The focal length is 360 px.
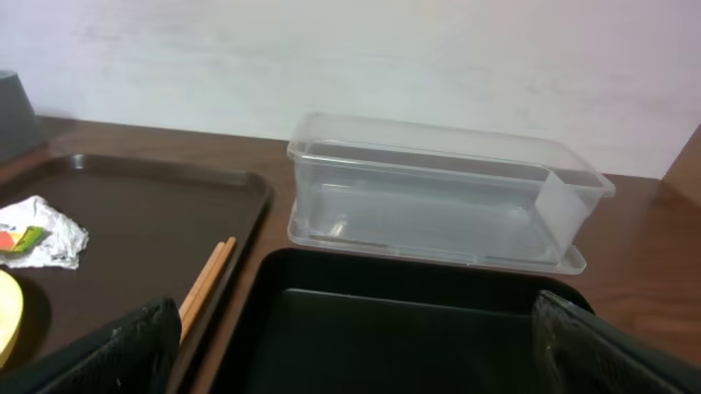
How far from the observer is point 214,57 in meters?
0.558

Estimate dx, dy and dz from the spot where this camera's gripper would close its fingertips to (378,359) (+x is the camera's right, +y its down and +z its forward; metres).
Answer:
(0.023, 0.088, 0.170)

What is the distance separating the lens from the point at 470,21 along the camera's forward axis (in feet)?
1.687

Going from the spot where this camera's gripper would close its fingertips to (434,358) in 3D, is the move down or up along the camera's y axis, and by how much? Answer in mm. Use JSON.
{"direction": "down", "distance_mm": 89}

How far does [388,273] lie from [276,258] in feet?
0.316

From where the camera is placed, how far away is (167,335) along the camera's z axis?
91mm

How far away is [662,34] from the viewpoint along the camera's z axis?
51.2cm

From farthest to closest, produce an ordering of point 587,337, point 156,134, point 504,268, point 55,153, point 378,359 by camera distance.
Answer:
1. point 156,134
2. point 55,153
3. point 504,268
4. point 378,359
5. point 587,337

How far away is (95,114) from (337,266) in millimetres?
570

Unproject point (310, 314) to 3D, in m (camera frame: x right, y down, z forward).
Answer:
(-0.031, 0.099, 0.295)

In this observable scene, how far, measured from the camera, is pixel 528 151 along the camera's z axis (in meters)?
0.604

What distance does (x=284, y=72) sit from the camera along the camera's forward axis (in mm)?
566

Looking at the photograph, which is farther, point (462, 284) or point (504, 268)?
point (504, 268)

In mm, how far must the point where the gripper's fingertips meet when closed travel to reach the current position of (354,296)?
228

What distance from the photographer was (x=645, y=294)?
13.83 inches

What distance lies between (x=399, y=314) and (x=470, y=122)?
400 mm

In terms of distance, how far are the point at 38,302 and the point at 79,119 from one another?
0.466 m

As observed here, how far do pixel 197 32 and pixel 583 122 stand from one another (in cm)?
63.3

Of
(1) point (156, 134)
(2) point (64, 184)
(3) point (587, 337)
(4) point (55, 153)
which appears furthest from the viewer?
(1) point (156, 134)

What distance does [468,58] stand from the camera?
54.1 cm

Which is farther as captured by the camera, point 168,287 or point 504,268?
point 504,268

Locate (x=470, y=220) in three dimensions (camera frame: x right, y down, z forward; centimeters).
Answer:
(15.1, 3.1, 43.5)

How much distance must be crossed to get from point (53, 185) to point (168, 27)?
0.926ft

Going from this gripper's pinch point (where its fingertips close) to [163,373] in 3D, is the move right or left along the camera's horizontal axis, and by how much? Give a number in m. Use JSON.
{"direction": "left", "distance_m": 0.047}

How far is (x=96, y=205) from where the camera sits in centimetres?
39.8

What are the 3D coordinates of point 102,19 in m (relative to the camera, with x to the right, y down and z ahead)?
(-0.374, -0.270, 0.537)

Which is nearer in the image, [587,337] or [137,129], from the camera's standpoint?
[587,337]
